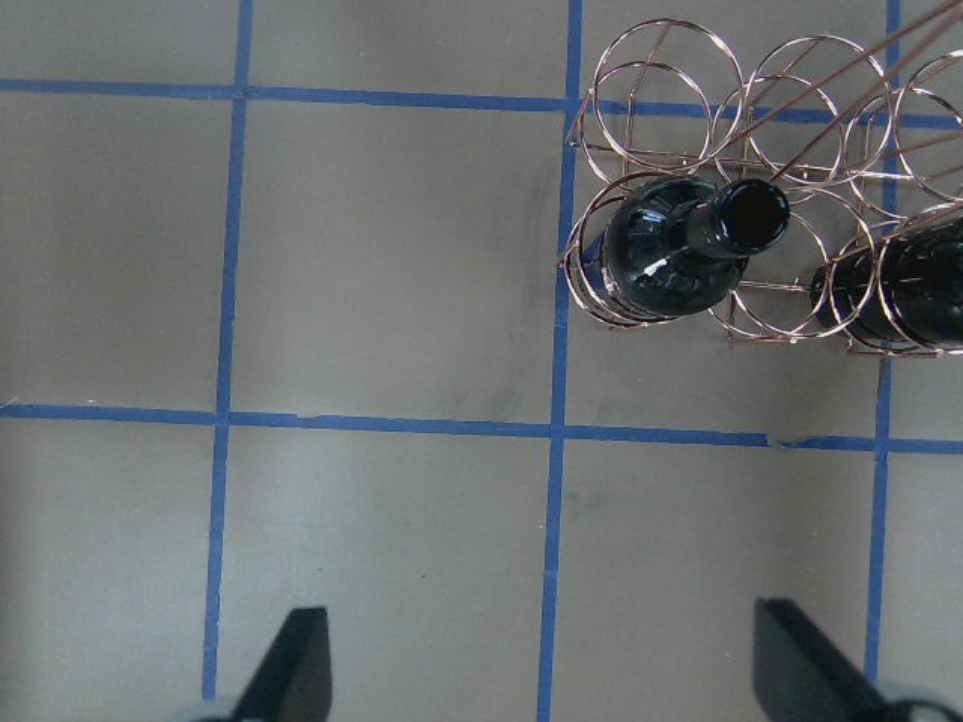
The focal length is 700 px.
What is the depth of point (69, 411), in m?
0.507
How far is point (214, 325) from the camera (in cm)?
50.8
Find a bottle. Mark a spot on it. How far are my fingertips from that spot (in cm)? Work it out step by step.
Where the fingertips would meet: pixel (537, 618), depth ~ 16.0 cm
Bottle: pixel (680, 239), depth ~ 30.8 cm
Ahead = object depth - fingertip depth = 30.8 - 16.0 = 14.8 cm
Right of the fingertips ~ 7.3 cm
Down from the fingertips ~ -11.2 cm
Straight-line distance = sqrt(ahead**2 + right**2 + down**2) = sqrt(14.8**2 + 7.3**2 + (-11.2)**2) = 19.9 cm
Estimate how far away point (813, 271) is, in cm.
50.6
